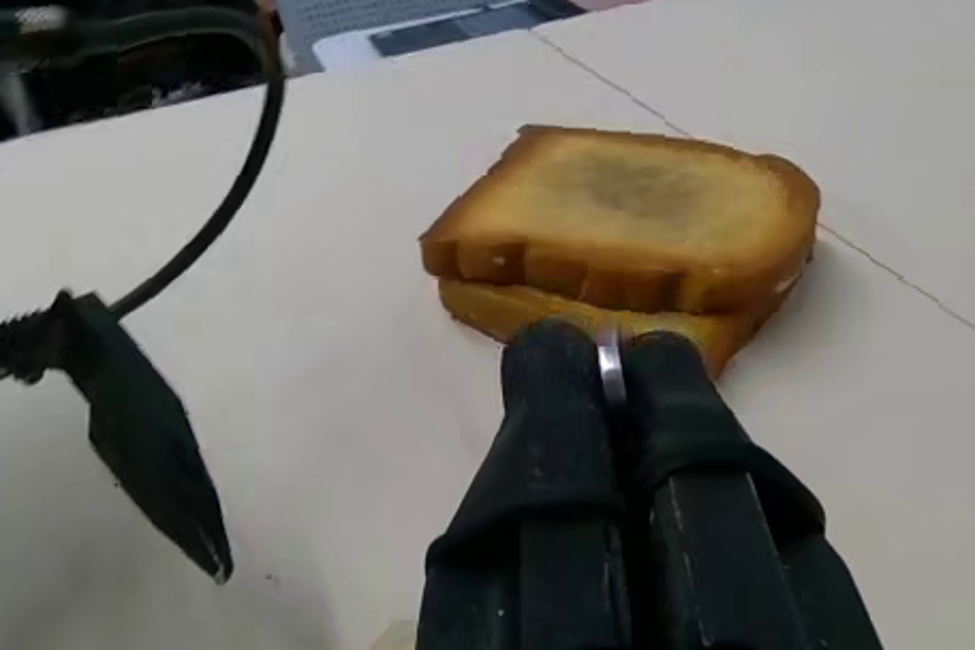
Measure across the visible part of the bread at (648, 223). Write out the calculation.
Real span ≈ 13.6 cm
Endpoints: (454, 202), (811, 241)
Span in pixels = √((811 - 454)² + (241 - 202)²) = 359 px
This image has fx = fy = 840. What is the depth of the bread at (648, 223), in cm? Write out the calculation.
Depth = focal length · real span / span in pixels = 840 · 13.6 / 359 = 31.8 cm
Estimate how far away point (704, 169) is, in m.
0.342
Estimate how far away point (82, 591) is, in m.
0.242
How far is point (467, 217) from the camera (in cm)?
32.6
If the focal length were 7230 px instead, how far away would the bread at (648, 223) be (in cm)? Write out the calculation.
Depth = focal length · real span / span in pixels = 7230 · 13.6 / 359 = 273.9 cm
